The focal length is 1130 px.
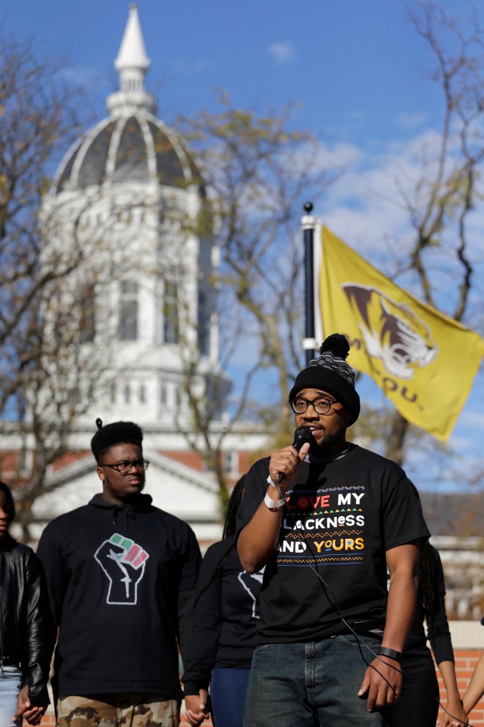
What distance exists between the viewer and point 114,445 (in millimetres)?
5762

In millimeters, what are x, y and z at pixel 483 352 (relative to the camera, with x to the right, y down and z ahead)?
(2204, -96, 10344)

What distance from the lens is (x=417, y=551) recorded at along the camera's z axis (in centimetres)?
400

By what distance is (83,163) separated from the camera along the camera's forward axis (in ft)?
87.7

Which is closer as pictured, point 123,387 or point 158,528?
point 158,528

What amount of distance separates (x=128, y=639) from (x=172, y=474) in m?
58.9

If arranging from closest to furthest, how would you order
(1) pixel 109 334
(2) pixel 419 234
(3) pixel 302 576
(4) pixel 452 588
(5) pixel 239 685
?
(3) pixel 302 576
(5) pixel 239 685
(2) pixel 419 234
(1) pixel 109 334
(4) pixel 452 588

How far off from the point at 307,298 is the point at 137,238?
17.8 meters

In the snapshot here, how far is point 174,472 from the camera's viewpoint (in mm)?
63812

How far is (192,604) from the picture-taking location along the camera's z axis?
564 centimetres

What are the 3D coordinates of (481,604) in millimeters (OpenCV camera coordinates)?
(7208, 7266, 34188)

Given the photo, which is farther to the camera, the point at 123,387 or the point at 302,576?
the point at 123,387

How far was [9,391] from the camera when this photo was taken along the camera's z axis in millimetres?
23438

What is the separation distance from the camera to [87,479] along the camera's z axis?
59.4 meters

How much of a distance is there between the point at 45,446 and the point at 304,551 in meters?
25.5

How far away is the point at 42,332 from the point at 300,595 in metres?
22.2

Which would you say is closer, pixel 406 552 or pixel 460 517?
pixel 406 552

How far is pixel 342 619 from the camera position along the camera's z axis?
3861mm

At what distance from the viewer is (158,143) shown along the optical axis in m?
29.2

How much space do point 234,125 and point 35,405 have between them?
9411 mm

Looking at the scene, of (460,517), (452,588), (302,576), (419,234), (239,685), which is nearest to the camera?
(302,576)

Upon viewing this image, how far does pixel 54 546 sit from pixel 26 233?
57.2 ft

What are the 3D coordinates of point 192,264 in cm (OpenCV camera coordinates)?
(-158, -313, 3584)
